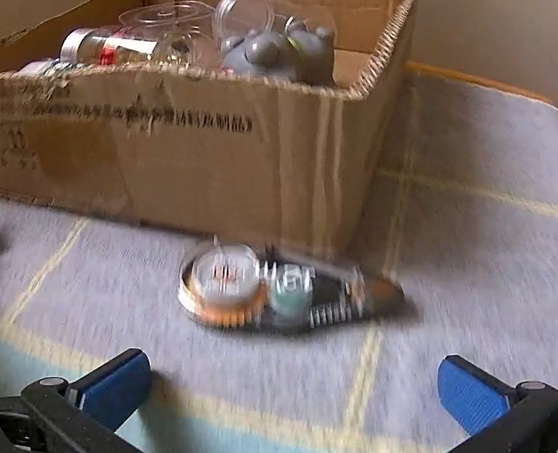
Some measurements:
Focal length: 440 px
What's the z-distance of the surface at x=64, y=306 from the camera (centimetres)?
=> 17.2 centimetres
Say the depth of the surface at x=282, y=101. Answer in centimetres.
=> 14.0 centimetres
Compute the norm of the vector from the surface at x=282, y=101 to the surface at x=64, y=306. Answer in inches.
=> 4.8 inches
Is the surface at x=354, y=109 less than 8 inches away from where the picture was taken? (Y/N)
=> Y
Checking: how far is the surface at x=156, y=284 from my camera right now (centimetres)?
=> 18.1 centimetres
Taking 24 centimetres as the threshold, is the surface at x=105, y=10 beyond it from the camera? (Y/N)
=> Y
